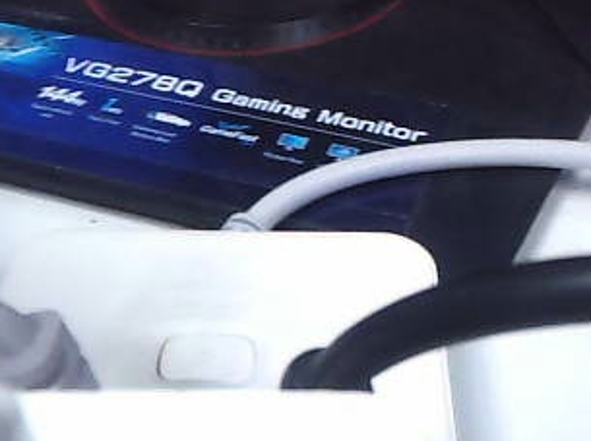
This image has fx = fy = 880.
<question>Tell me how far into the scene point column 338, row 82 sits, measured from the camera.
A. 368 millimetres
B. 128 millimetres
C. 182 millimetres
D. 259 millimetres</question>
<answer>D.</answer>
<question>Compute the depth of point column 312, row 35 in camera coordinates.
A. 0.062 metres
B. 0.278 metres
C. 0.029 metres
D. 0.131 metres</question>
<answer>B.</answer>
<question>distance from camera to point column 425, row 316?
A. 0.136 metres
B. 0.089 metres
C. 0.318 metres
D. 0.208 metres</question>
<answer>B.</answer>
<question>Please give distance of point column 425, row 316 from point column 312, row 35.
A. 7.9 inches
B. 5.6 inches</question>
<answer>A.</answer>
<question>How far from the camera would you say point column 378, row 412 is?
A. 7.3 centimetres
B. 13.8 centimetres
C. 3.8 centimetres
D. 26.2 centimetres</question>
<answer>A.</answer>
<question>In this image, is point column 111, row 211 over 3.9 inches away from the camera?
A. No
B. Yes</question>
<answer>B.</answer>
